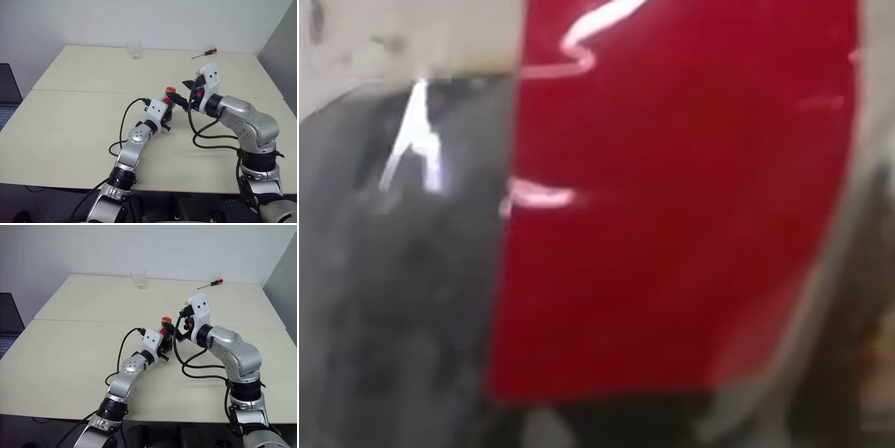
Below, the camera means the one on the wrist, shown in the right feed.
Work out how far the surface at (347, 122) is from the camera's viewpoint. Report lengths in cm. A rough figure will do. 14 centimetres
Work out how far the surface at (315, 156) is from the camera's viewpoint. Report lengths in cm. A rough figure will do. 14 centimetres
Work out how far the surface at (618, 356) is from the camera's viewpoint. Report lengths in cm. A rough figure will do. 11 centimetres
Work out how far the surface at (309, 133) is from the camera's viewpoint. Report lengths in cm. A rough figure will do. 15 centimetres
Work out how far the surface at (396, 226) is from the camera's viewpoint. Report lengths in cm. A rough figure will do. 12 centimetres
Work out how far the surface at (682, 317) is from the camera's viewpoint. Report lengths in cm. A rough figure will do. 12 centimetres
